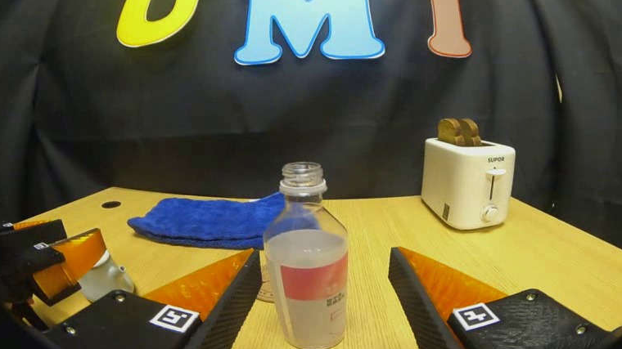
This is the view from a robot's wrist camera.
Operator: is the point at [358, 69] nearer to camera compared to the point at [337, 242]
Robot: Nope.
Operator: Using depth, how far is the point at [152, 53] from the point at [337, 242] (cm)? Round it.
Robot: About 76 centimetres, straight-line.
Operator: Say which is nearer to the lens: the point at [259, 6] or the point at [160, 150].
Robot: Going with the point at [259, 6].
